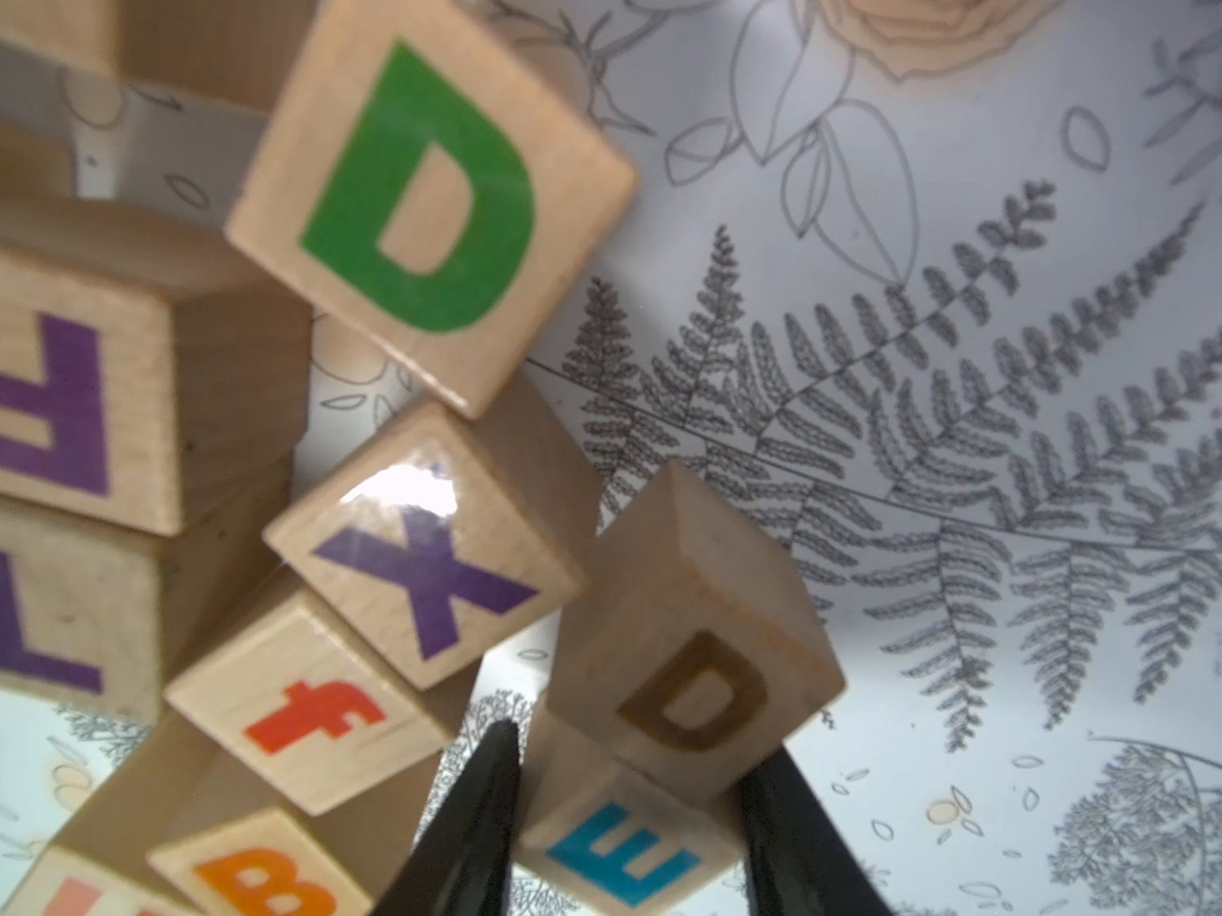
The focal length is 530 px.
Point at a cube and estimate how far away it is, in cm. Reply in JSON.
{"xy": [437, 193], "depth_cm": 4.9}
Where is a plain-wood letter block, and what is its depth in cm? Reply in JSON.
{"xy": [695, 657], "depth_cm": 6.8}
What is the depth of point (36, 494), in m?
0.06
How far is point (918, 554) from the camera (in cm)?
9.7
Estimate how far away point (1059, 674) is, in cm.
10.7
